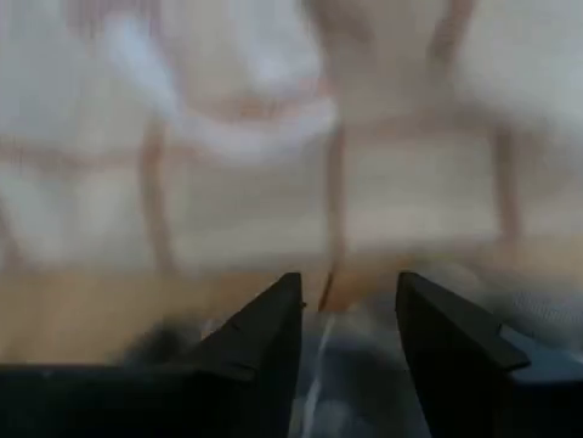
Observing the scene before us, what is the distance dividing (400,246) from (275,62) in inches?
2.98

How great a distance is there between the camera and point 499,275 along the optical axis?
132 millimetres

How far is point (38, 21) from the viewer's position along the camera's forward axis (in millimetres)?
138

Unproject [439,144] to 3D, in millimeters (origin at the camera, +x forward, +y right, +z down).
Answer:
(132, 50, -25)

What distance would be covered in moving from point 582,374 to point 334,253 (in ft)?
0.29

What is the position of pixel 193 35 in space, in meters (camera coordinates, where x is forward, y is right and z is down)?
(0.135, -0.033, -0.062)

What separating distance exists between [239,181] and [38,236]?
7.7cm

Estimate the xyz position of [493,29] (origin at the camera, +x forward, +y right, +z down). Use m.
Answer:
(0.124, 0.065, -0.061)

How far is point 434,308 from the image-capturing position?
0.08 metres

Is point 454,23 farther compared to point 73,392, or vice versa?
point 454,23

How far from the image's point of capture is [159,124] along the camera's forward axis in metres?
0.14

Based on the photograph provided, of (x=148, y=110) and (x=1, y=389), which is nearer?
(x=1, y=389)

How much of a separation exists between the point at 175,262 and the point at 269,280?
34 millimetres

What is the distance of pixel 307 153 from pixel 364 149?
20 millimetres

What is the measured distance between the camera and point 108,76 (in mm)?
138

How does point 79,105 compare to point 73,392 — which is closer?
point 73,392

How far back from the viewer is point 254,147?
0.14 m

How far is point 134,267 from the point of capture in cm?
14.3

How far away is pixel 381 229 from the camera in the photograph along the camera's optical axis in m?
0.14

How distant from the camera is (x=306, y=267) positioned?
138 mm
